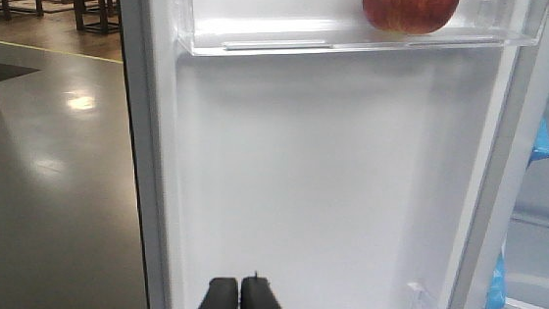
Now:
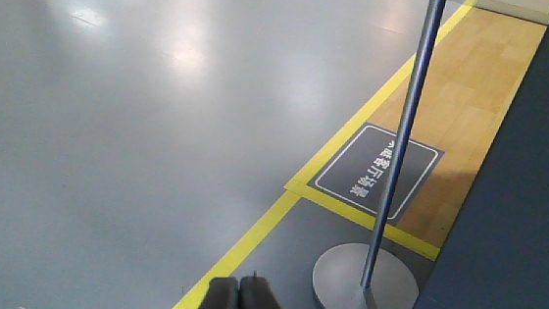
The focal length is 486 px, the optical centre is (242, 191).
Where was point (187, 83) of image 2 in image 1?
hidden
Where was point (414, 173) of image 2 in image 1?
hidden
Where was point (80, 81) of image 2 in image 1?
[52, 225]
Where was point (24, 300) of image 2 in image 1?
out of view
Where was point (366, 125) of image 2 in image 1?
hidden
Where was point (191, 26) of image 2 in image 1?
hidden
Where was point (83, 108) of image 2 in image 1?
[56, 250]
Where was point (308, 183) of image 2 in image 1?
hidden
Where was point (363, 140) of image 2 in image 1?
hidden
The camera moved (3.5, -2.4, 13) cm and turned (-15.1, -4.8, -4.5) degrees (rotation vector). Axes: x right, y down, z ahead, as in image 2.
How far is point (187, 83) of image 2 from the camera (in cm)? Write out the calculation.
Match in image 1: hidden, so can't triangulate
Estimated depth ≈ 208.3 cm
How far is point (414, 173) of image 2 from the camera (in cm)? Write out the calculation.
Match in image 1: hidden, so can't triangulate
Estimated depth ≈ 163.5 cm
